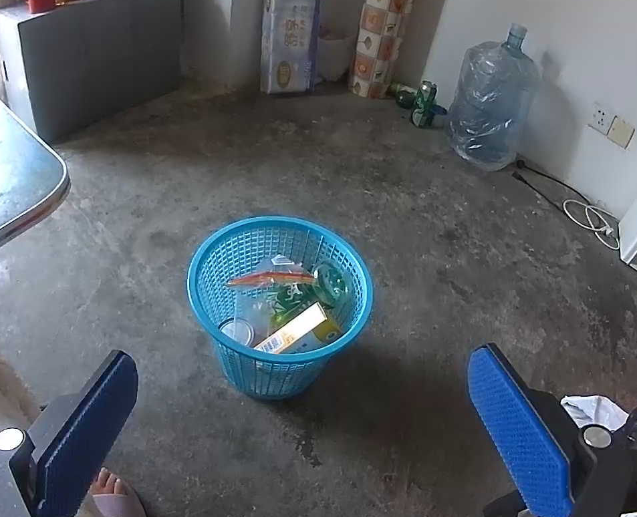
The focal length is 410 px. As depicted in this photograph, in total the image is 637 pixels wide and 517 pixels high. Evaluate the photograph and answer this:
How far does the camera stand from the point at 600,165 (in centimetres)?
123.3

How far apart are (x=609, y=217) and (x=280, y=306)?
134.5 cm

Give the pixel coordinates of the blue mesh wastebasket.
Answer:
(280,305)

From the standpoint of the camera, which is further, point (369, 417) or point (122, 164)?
point (122, 164)

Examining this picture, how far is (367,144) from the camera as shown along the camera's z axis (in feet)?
4.126

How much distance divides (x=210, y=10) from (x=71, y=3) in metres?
0.516

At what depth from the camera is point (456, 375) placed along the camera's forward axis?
73.5 cm

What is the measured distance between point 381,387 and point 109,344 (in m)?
0.492

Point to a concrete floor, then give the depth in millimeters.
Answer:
[438,233], 1013 millimeters

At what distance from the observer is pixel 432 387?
713mm

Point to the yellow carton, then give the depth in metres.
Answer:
[300,330], 0.519 metres

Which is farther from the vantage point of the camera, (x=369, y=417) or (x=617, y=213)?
(x=617, y=213)

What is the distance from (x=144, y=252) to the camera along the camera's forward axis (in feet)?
2.696

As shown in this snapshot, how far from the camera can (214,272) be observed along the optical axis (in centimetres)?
60.4

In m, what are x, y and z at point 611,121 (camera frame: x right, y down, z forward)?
(1.045, -0.466, 1.129)

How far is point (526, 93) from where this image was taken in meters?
1.127

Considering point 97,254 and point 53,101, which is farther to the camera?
point 53,101

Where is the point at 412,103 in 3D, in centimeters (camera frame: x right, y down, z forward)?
(36.4, -58.7, 146.4)

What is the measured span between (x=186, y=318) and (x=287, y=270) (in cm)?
28.2

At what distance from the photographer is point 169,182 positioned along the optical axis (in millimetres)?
986
